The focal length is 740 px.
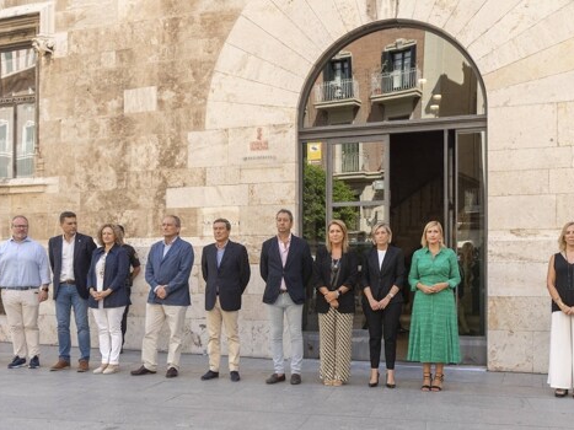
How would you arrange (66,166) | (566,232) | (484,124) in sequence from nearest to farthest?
(566,232) < (484,124) < (66,166)

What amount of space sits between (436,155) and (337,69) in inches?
170

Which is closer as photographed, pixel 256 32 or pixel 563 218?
pixel 563 218

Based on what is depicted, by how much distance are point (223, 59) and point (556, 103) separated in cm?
449

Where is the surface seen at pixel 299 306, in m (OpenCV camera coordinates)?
(0.14, 1.04, 8.34)

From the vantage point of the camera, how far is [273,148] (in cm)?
1005

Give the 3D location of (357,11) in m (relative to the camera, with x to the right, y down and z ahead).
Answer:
(0.92, -2.68, 9.70)

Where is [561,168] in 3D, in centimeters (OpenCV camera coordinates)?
(322, -54, 863)

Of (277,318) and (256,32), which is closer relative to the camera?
(277,318)

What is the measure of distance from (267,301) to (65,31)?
19.3 ft

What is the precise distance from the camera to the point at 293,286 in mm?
8273

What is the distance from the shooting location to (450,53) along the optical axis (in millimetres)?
9578

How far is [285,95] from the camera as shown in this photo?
1004 centimetres

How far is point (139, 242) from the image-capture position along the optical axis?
10.7 meters

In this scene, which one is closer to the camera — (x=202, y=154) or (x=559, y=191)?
(x=559, y=191)

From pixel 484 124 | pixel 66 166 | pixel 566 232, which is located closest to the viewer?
pixel 566 232

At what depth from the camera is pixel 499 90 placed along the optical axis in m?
9.01

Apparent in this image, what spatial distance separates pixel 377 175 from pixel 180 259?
2926 millimetres

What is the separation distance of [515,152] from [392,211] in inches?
197

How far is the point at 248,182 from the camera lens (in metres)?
10.1

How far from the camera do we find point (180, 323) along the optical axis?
8744 millimetres

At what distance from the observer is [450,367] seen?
923cm

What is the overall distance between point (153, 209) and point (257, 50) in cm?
271
